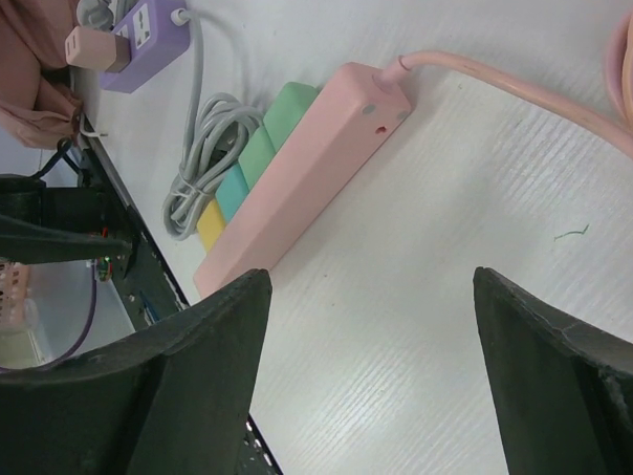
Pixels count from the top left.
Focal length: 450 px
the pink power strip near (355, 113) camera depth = 0.236 m
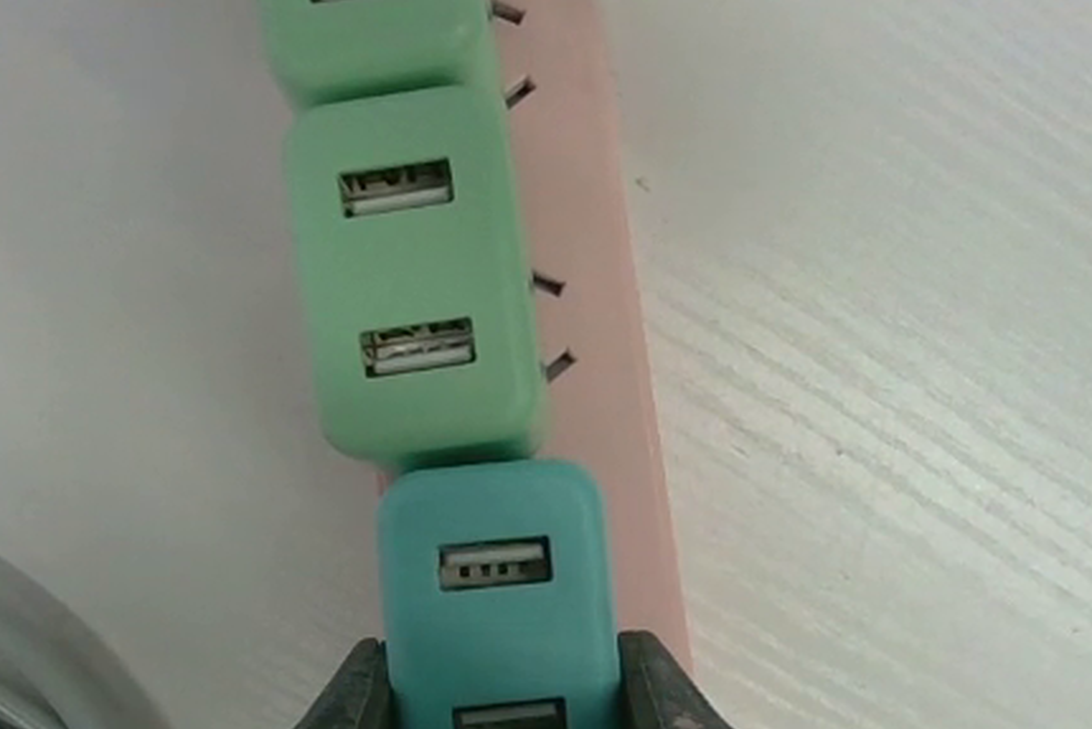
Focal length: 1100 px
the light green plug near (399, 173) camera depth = 0.119 m
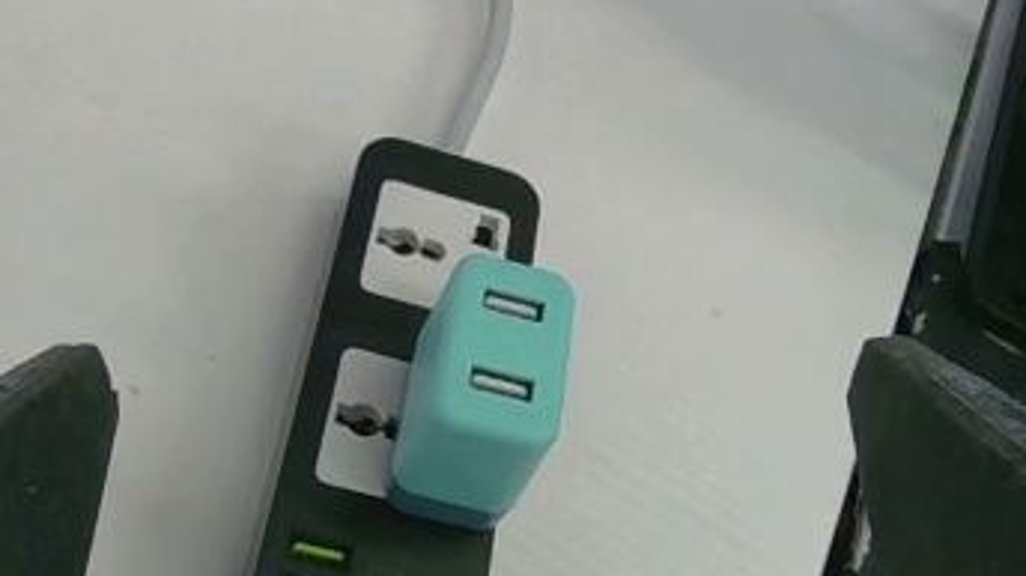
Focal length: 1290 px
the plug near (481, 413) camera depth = 0.241 m
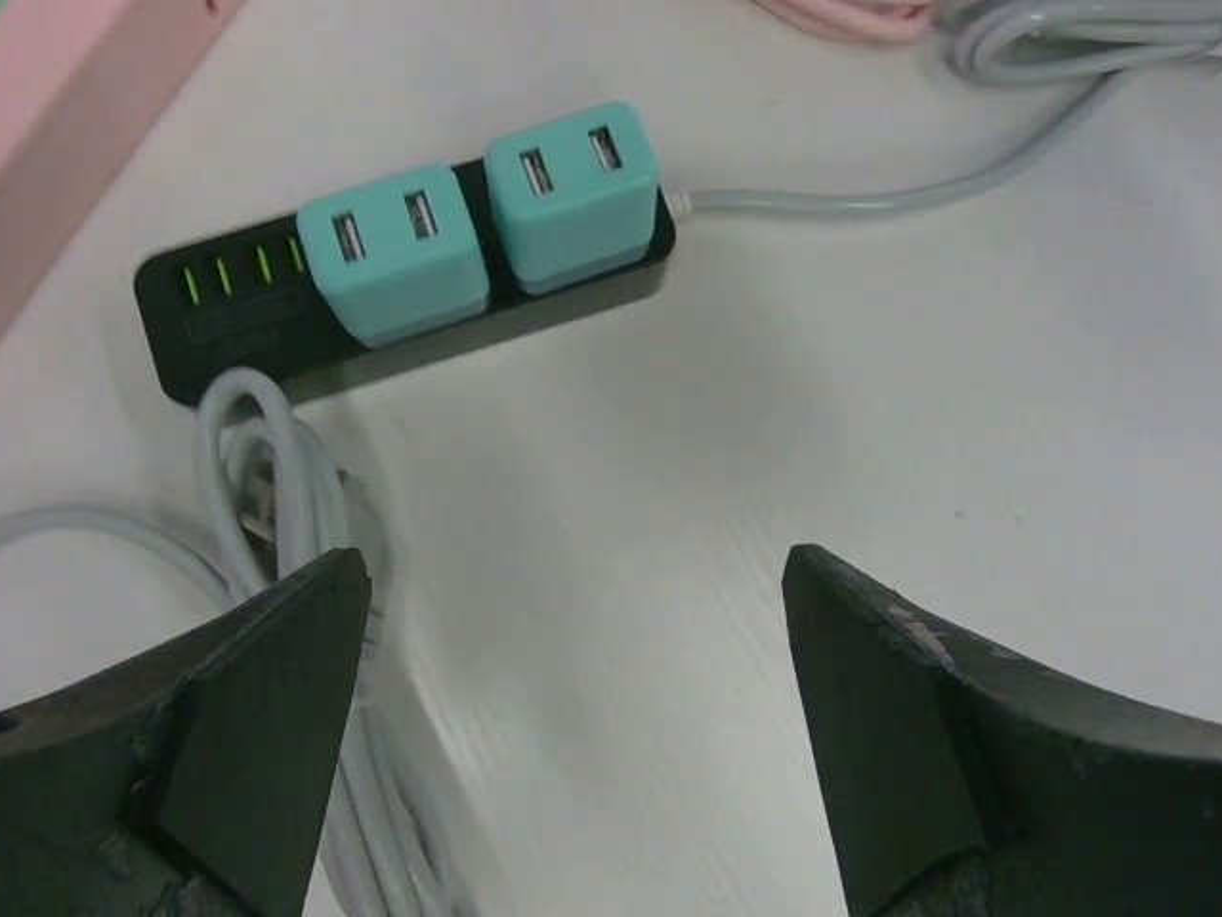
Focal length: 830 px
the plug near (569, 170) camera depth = 0.199 m
